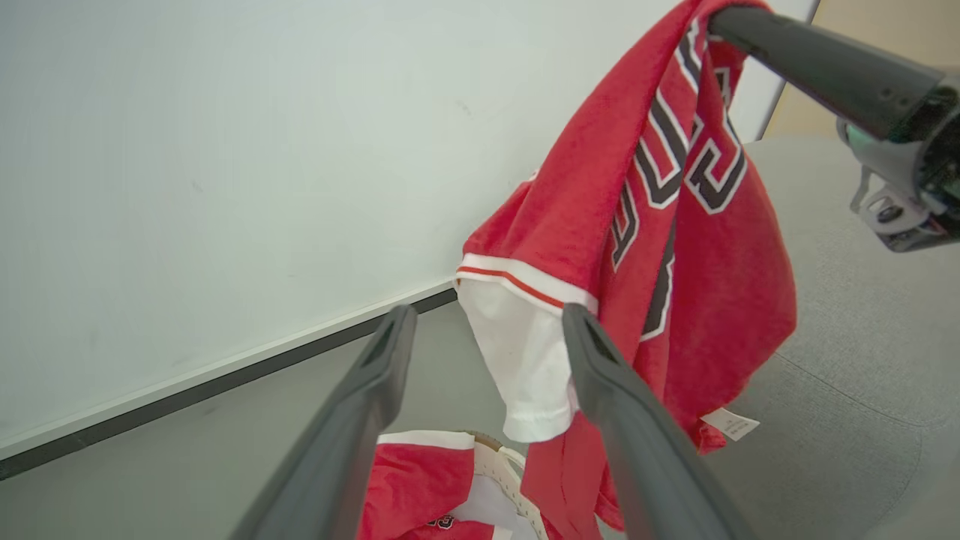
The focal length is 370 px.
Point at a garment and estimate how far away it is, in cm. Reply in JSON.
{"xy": [634, 233], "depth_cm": 16.4}
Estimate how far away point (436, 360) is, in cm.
76.5
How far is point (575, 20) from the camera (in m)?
0.674
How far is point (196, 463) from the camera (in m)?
0.567
